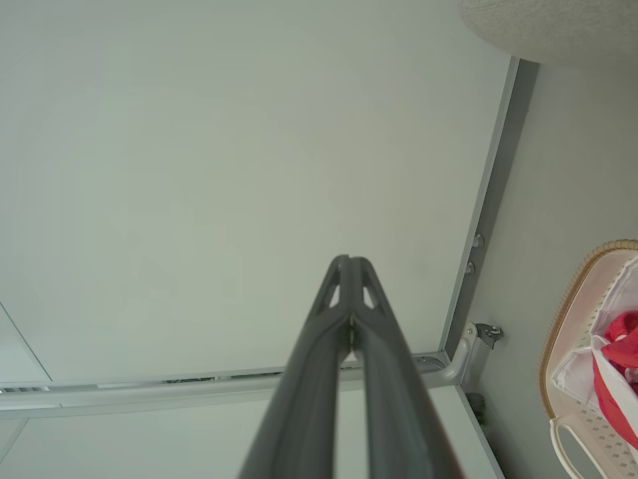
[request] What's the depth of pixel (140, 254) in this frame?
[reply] approx. 0.777 m
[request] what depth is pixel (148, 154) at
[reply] approx. 0.672 m
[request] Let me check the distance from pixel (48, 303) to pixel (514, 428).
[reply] approx. 1.191 m
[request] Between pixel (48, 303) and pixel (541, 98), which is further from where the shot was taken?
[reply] pixel (48, 303)
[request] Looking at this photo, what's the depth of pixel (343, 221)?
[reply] approx. 0.779 m
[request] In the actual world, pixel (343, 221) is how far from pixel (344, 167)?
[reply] approx. 0.129 m
